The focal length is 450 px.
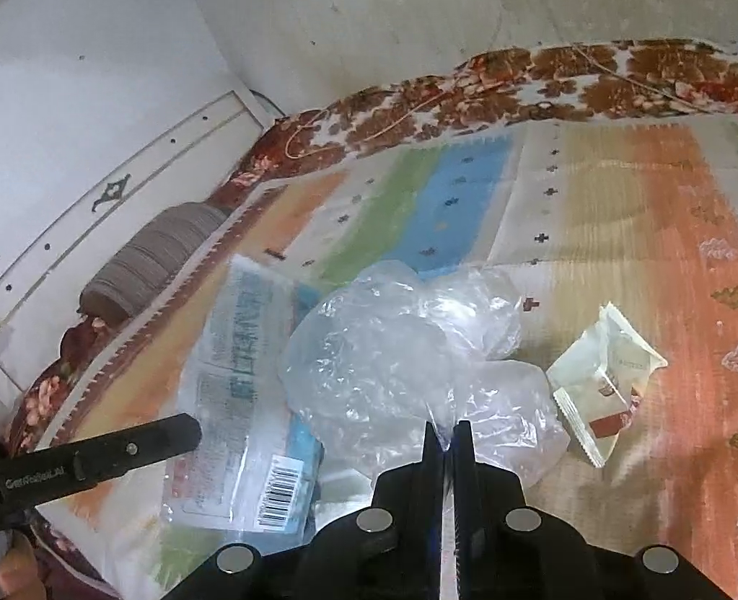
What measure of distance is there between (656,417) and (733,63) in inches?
34.01

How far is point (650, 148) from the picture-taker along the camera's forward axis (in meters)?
0.531

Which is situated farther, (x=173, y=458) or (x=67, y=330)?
(x=67, y=330)

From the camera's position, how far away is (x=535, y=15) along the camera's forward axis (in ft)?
2.848

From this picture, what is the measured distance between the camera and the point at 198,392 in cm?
22.2

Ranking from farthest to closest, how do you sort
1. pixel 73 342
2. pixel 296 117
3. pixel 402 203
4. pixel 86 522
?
pixel 296 117 > pixel 73 342 > pixel 402 203 > pixel 86 522

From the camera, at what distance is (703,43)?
0.658 meters

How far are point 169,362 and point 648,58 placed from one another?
1.088 m

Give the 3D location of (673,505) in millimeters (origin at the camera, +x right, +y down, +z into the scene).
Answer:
(183, 127, 204)

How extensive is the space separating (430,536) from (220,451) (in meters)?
0.172

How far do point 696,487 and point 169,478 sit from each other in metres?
0.307

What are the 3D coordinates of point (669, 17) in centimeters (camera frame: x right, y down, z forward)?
(64.5, -67.7, 69.1)

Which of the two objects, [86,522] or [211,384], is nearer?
[211,384]

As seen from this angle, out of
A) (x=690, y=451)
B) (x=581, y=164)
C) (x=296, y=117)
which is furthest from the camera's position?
(x=296, y=117)

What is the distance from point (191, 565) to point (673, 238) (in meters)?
0.557

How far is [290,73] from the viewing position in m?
1.311

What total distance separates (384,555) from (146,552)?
1.381ft

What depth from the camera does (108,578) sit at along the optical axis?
36.0 cm

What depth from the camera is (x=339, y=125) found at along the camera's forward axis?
1.149 meters

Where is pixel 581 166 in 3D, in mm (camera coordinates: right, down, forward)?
(289, -192, 552)

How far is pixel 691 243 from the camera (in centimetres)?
35.4

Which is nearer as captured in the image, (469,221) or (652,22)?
(469,221)

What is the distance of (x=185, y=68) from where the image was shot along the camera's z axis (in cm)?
124.4
